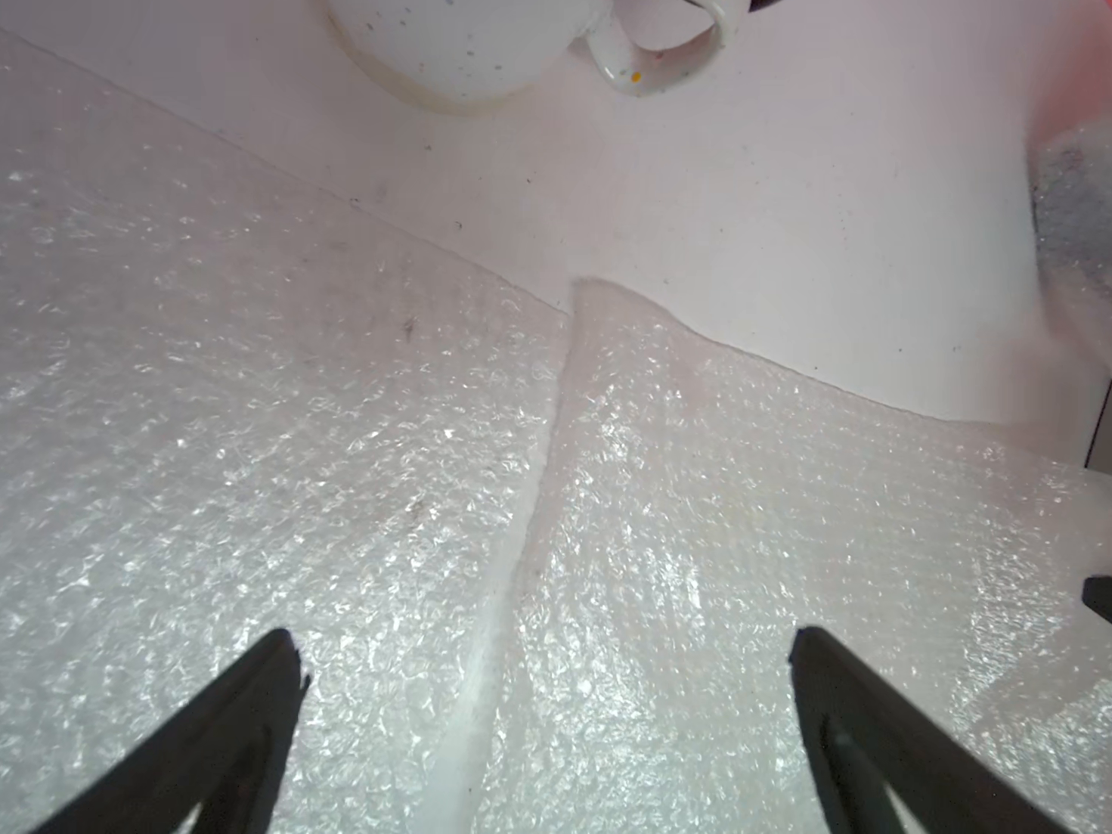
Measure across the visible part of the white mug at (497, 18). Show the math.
Actual span ≈ 11.4 cm
Endpoints: (330, 18), (742, 18)
Span in pixels = 742 - 330 = 412 px
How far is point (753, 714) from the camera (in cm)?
25.0
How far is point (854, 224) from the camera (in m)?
0.27
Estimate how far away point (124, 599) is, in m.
0.15
